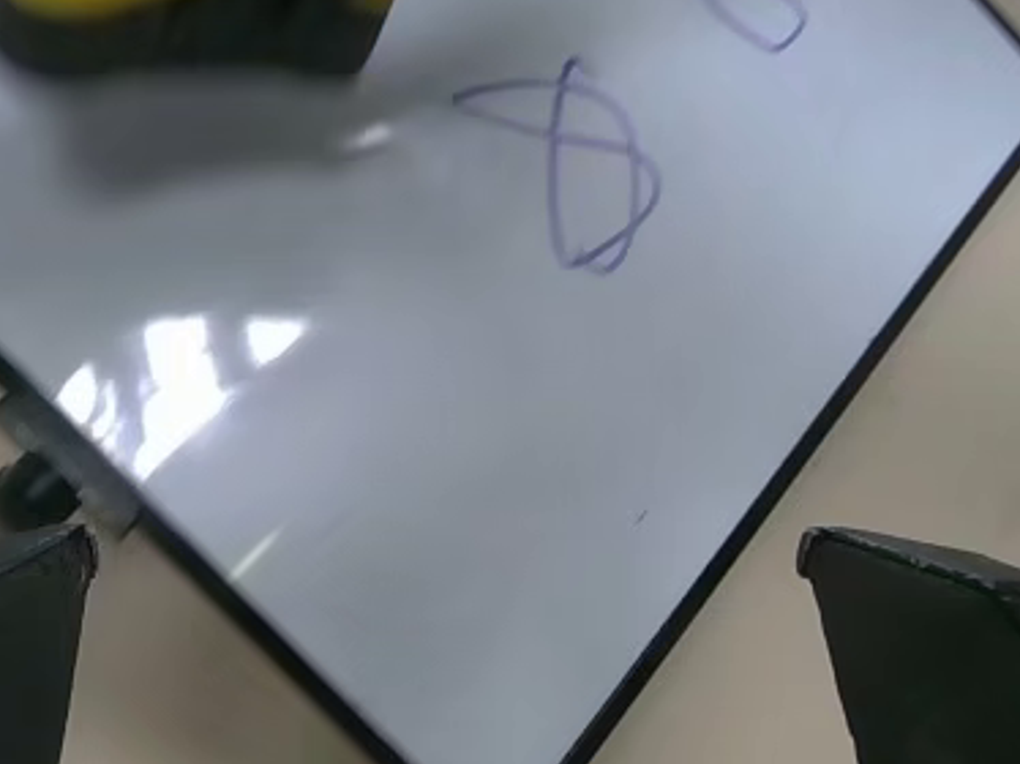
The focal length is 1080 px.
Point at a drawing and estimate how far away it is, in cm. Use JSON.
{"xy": [568, 85], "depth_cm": 24.2}
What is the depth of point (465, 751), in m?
0.197
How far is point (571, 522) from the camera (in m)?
0.215
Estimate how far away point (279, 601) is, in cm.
19.2
